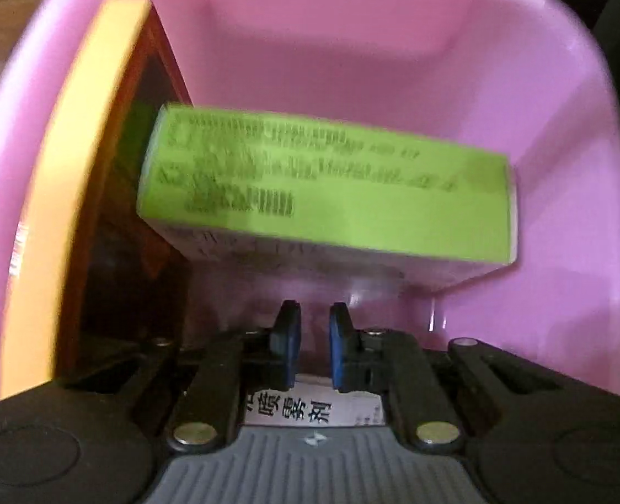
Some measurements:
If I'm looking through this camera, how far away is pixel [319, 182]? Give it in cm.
12.9 centimeters
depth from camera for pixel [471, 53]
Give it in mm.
128 millimeters
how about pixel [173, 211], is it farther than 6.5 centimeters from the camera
Yes
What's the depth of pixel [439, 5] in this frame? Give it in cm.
11.4 centimeters
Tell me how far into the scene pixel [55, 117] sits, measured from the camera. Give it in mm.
94 millimeters
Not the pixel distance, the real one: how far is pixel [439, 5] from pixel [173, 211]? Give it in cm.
11.1 centimeters
